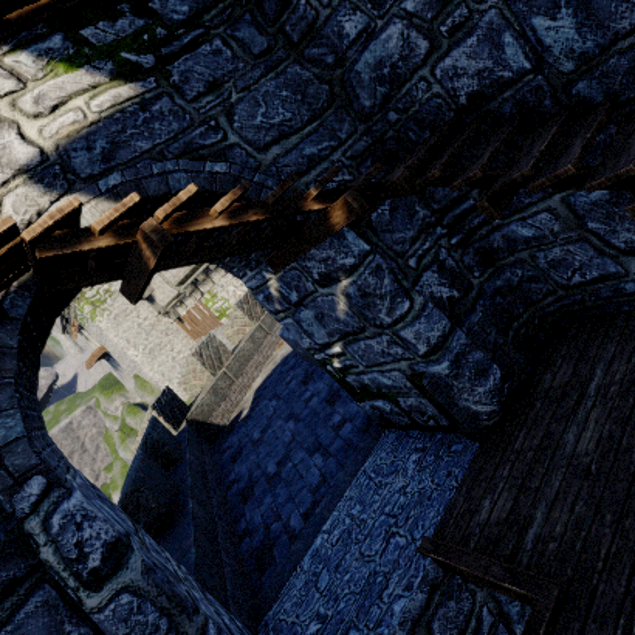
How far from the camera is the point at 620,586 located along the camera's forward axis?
337 centimetres

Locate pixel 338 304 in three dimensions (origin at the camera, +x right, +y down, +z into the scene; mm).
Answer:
(221, -173, 5328)

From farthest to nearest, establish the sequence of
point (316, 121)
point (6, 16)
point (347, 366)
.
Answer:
point (347, 366) > point (316, 121) > point (6, 16)

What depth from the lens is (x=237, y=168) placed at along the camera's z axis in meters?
4.52

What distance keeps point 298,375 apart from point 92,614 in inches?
375

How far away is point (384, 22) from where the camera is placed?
4.28 m

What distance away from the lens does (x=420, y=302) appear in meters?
4.96

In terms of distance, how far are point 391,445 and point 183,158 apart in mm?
4448

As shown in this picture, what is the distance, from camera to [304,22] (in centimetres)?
479

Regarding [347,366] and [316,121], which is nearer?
[316,121]

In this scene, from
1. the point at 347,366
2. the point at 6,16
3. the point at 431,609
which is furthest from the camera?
the point at 347,366

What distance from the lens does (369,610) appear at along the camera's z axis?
493 cm

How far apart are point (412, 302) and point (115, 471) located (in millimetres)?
52518

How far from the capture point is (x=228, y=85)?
4719 mm

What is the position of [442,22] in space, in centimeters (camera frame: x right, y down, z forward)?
(107, -254, 397)

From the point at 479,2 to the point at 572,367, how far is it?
3.57 metres

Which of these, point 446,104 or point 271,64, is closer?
point 446,104

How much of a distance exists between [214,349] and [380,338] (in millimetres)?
11580

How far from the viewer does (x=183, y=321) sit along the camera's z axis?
37434 millimetres

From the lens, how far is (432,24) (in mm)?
4027

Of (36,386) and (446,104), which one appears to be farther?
(36,386)

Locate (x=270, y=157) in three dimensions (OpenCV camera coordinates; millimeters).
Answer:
(-475, -1623, 4787)

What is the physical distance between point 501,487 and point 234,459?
316 inches
